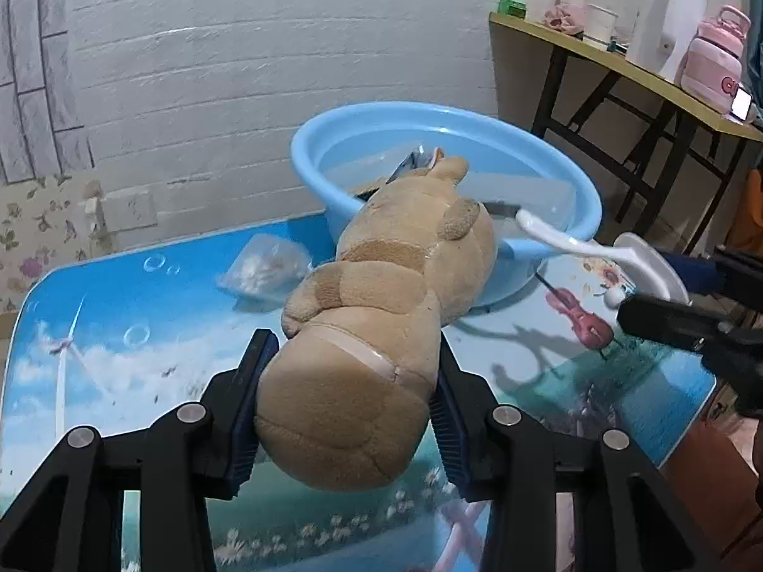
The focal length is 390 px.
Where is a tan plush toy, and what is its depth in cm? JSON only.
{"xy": [341, 399], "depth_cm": 7.8}
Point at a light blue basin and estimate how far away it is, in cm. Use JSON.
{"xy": [348, 132], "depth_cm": 36.7}
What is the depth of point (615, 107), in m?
1.104
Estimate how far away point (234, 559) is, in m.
0.139
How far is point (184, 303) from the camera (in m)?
0.279
